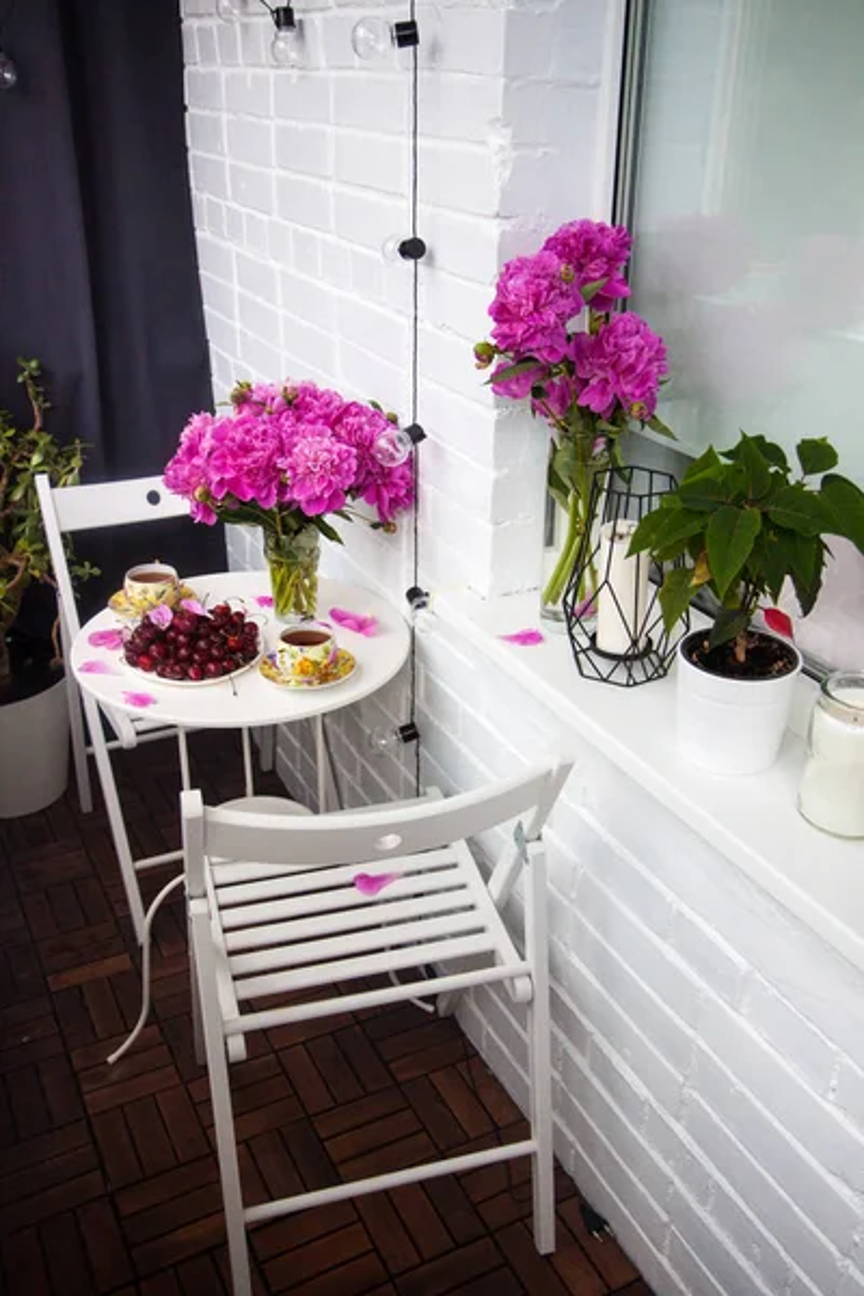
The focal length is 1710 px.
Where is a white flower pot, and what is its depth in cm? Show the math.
Position in the image: (731, 716)
Opposite edges: (679, 707), (785, 724)
Size in the image = √((785 − 679)² + (724 − 707)²) = 107 px
Real size ≈ 12.8 cm
Distance from the camera = focal length × real size ÷ size in the image = 1710 × 12.8 ÷ 107 = 204.6 cm
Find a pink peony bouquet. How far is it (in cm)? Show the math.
Position in the image: (575, 363)
Opposite edges: (558, 601), (567, 225)
Size in the image = √((567 − 558)² + (601 − 225)²) = 376 px
Real size ≈ 47.8 cm
Distance from the camera = focal length × real size ÷ size in the image = 1710 × 47.8 ÷ 376 = 217.4 cm
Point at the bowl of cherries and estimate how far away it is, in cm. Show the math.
Position in the image: (193, 644)
Opposite edges: (124, 649), (258, 640)
Size in the image = √((258 − 124)² + (649 − 640)²) = 134 px
Real size ≈ 20.0 cm
Distance from the camera = focal length × real size ÷ size in the image = 1710 × 20.0 ÷ 134 = 255.2 cm
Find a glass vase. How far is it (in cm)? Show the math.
Position in the image: (569, 547)
Opposite edges: (554, 629), (586, 465)
Size in the image = √((586 − 554)² + (629 − 465)²) = 167 px
Real size ≈ 22.9 cm
Distance from the camera = focal length × real size ÷ size in the image = 1710 × 22.9 ÷ 167 = 234.5 cm
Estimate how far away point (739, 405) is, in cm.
219.7
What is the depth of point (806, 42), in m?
1.990
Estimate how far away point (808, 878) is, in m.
1.916
